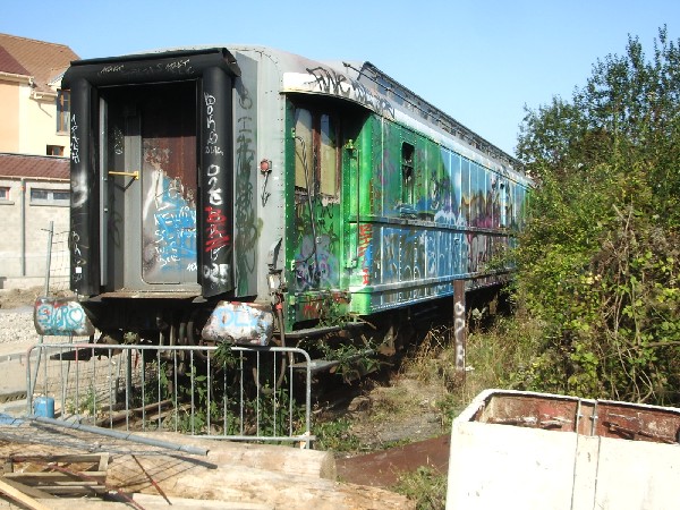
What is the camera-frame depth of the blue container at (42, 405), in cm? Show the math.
Opposite edges: (44, 395), (44, 417)
True size parallel to the image plane ≈ 18.0 cm
Size in pixels = 417 − 395 = 22 px
Focal length ≈ 740 px
Distance = focal length × true size / size in pixels = 740 × 18.0 / 22 = 605.5 cm
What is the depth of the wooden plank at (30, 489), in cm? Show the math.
Opposite edges: (0, 478), (53, 497)
True size parallel to the image plane ≈ 31.8 cm
Size in pixels = √((53 − 0)² + (497 − 478)²) = 56 px
Distance = focal length × true size / size in pixels = 740 × 31.8 / 56 = 420.2 cm
